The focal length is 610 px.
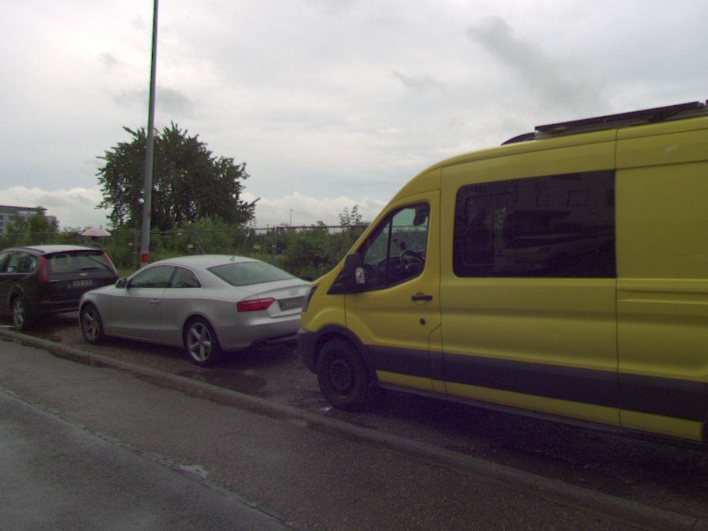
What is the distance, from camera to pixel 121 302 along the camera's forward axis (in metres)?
9.14

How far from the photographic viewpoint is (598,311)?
4.12m

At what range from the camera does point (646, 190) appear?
3868mm

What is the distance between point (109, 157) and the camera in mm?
49695

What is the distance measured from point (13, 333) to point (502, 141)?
32.5 feet

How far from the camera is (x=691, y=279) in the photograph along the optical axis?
3.70m

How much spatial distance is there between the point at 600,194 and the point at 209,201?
4763 centimetres

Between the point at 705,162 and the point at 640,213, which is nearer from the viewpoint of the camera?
the point at 705,162

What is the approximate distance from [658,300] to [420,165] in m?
2.20

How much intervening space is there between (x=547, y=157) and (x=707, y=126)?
1.06 metres

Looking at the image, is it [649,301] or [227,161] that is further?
[227,161]

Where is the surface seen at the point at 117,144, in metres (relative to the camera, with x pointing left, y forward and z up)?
(19.50, 50.08, 9.74)

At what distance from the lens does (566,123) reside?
442 cm

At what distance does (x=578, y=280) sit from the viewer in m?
4.22

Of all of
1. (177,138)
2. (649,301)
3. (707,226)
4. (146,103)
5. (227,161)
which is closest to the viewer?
(707,226)

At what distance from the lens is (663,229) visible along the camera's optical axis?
381 centimetres

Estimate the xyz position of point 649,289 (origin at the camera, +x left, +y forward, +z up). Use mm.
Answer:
(-1918, 3885, -148)

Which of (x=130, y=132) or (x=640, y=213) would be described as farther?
(x=130, y=132)

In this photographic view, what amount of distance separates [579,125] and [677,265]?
123 cm

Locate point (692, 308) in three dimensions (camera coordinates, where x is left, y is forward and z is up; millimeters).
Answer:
(-2098, 3716, -256)

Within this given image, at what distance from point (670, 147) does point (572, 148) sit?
2.13 feet

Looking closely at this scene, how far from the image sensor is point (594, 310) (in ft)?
13.6

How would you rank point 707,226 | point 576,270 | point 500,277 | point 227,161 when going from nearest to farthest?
point 707,226 → point 576,270 → point 500,277 → point 227,161
